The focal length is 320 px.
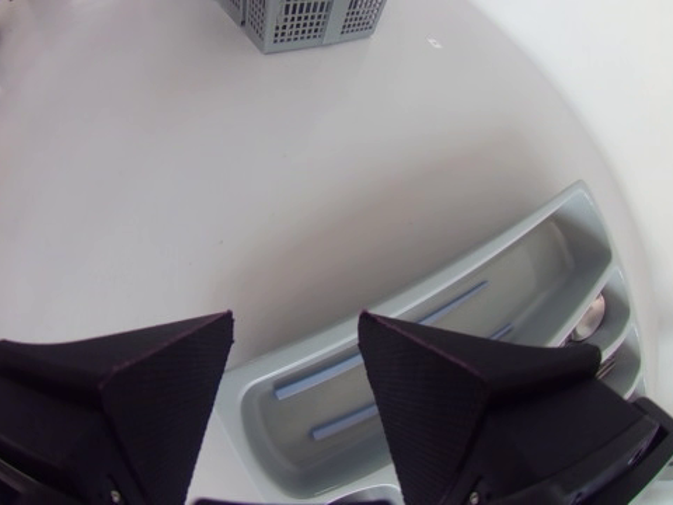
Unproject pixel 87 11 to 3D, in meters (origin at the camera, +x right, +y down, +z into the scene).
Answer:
(-0.329, -0.329, 0.236)

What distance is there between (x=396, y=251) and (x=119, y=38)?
36.4 centimetres

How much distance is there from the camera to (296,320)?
195 mm

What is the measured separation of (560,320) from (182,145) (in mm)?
317

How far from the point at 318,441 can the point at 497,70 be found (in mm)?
495

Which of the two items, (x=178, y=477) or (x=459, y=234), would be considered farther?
(x=459, y=234)

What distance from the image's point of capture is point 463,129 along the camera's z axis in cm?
29.5

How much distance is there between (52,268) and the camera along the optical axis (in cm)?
15.8

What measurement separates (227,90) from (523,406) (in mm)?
284

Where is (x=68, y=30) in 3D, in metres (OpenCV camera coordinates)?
(-0.337, -0.287, 0.220)

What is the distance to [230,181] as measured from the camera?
213 millimetres

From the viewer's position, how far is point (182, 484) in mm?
68

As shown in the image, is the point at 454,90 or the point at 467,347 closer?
the point at 467,347

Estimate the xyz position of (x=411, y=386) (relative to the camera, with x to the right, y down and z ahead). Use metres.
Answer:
(0.020, 0.035, 0.077)

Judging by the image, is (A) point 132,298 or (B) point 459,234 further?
(B) point 459,234

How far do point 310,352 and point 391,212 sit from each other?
0.421 feet

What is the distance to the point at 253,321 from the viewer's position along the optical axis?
7.42 inches

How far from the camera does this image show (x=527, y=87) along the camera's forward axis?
15.19 inches

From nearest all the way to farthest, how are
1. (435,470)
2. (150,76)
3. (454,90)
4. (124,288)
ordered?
1. (435,470)
2. (124,288)
3. (150,76)
4. (454,90)

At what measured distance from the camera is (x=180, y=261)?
0.614 feet

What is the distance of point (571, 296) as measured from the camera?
22.1 centimetres

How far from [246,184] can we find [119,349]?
6.96 inches

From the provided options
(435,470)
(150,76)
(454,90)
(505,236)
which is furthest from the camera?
(454,90)
